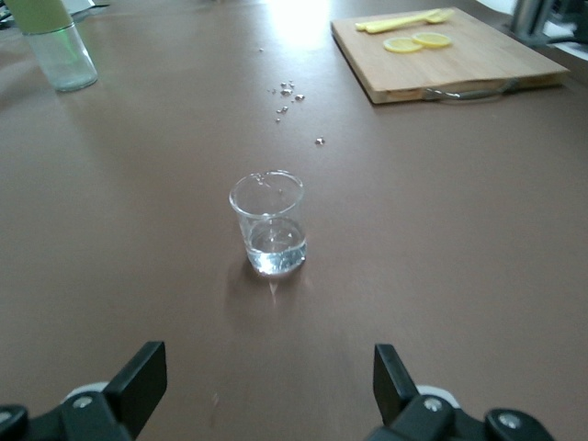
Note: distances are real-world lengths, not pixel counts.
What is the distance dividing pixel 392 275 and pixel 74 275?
0.786 feet

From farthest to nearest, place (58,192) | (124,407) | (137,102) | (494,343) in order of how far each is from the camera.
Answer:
(137,102)
(58,192)
(494,343)
(124,407)

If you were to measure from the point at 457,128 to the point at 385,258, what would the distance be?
20.6cm

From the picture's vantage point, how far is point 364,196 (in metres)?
0.311

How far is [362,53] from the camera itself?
51.4cm

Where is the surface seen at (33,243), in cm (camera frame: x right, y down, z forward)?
(-22.7, 1.9, 30.3)

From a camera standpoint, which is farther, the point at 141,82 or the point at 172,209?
the point at 141,82

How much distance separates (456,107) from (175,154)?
0.326 metres

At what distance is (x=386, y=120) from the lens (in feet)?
1.325

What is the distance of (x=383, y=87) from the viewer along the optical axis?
42.6 centimetres

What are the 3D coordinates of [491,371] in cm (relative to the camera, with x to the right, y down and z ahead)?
(10.7, 8.2, 19.4)

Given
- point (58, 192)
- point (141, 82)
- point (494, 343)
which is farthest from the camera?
point (141, 82)

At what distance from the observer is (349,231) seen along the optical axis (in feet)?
0.923

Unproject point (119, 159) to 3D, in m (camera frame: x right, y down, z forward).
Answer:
(-0.197, -0.070, 0.394)

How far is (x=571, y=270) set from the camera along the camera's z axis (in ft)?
0.775

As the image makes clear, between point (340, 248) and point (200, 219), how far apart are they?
0.124 meters

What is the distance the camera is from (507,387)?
0.614 ft

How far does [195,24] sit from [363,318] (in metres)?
0.804

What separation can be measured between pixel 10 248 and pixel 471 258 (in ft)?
1.222

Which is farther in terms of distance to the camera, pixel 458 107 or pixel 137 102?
pixel 137 102

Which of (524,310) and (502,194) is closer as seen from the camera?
(524,310)

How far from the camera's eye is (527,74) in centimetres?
42.3

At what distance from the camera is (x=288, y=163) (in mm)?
357
